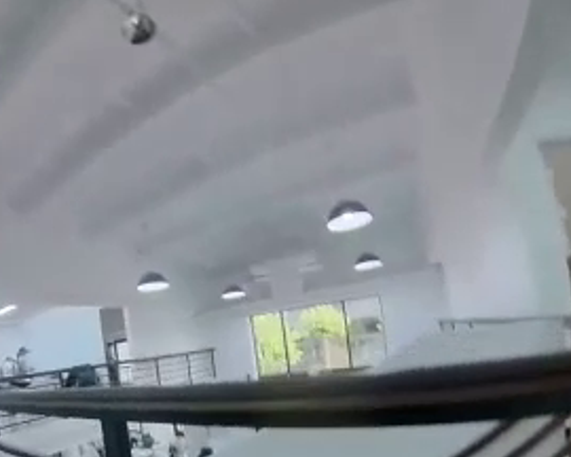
| real distance the point at 330,151 to the point at 204,68 (feet) | 7.8 |
| real distance the point at 305,60 to the point at 358,172 (feet) | 8.2 |
| real distance the point at 81,159 to the point at 345,102 (feet) | 11.3 |
| the point at 204,68 observed depth (feet) | 11.0 |
| the point at 358,172 camera distance (feet) | 18.9 |
